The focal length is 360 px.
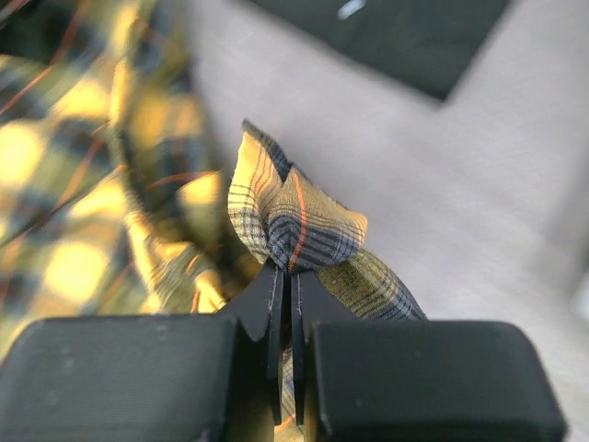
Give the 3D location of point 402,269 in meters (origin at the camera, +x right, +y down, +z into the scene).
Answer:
(0.108, 0.050, 0.366)

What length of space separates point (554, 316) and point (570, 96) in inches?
8.77

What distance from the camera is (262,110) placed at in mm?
385

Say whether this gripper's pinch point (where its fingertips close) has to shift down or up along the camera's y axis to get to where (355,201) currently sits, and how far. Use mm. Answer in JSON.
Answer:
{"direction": "up", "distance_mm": 38}

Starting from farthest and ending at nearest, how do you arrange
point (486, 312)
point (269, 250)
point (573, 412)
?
point (486, 312) → point (269, 250) → point (573, 412)

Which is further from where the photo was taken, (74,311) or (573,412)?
(74,311)

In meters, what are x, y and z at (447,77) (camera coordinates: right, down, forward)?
(0.153, -0.144, 0.361)

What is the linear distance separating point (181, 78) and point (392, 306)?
33.4 cm

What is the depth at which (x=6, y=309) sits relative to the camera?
392 mm

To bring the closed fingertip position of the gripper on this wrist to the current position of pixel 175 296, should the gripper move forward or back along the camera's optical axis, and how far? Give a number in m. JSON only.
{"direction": "forward", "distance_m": 0.140}

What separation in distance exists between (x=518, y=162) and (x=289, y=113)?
0.789 feet

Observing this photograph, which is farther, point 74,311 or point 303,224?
point 74,311

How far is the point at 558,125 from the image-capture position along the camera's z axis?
36.2 centimetres

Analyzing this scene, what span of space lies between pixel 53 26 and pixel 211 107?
0.190 m

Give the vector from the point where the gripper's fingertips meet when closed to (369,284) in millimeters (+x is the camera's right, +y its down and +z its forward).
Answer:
(33, 9, 0)

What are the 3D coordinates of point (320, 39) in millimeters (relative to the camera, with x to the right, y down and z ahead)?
(26, -192, 381)

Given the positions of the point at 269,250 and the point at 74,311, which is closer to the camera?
the point at 269,250

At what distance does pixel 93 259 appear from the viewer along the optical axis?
38.6cm

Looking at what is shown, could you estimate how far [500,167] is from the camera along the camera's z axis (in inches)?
14.36

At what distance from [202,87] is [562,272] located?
418 mm

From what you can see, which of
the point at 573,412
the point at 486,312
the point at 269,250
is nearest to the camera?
the point at 573,412

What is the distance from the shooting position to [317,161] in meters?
0.377

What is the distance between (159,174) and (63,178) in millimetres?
111

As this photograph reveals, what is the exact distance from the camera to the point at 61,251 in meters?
0.383

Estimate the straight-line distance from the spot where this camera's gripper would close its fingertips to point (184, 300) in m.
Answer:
0.170

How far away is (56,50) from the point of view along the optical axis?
1.286ft

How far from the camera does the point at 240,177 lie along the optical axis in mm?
144
